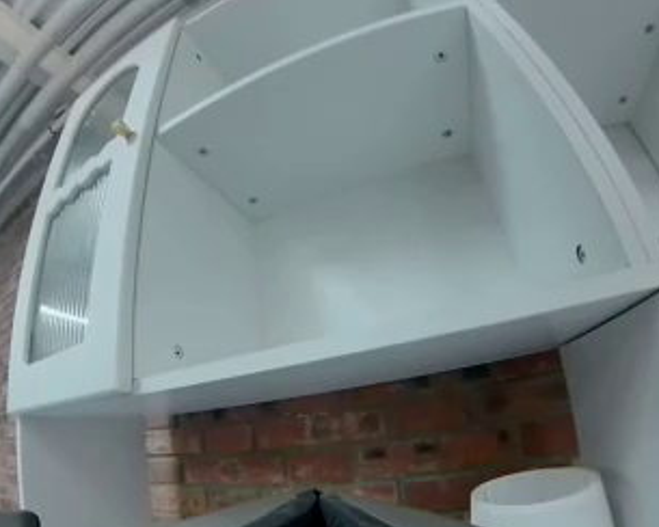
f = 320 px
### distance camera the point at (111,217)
Roughly 329 mm.

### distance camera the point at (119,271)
Roughly 287 mm.

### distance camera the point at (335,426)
Roughly 462 mm.

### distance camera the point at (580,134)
Roughly 203 mm.

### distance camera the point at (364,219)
Roughly 514 mm.

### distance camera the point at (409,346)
Roughly 206 mm.

